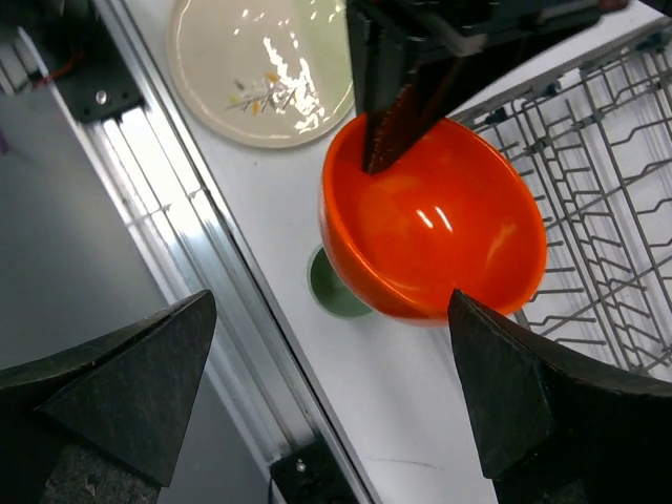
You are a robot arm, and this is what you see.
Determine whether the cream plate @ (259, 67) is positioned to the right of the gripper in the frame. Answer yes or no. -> No
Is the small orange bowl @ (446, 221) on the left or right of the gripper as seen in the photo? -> Right
